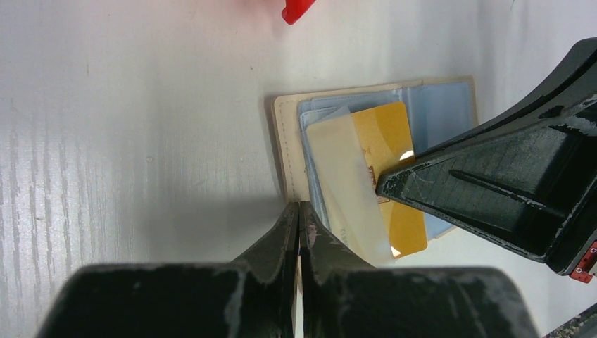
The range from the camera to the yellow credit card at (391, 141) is 6.4 in.
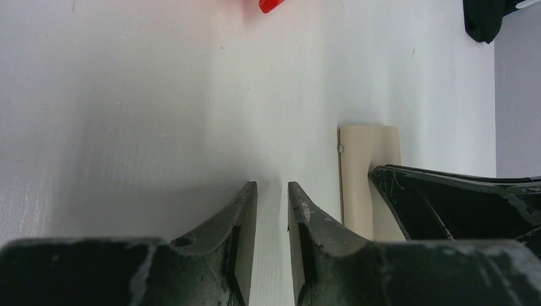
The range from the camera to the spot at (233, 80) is 5.8 in.
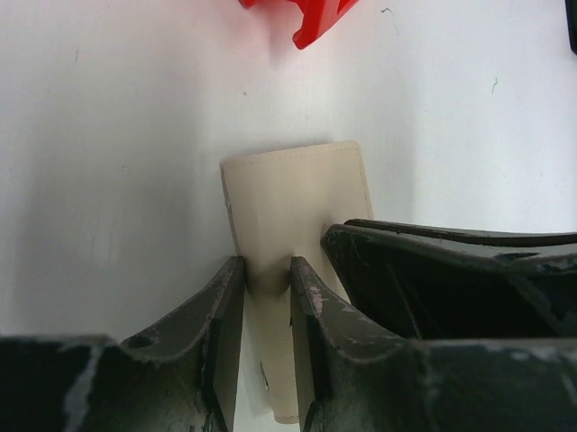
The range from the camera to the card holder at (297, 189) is 6.5 in.
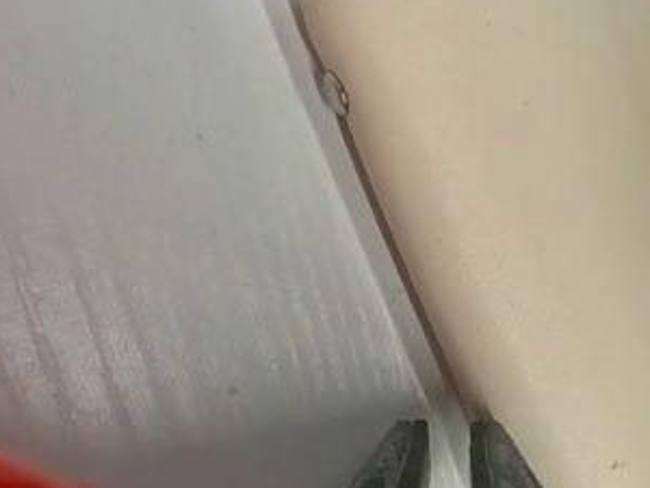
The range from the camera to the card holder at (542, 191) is 5.9 in.
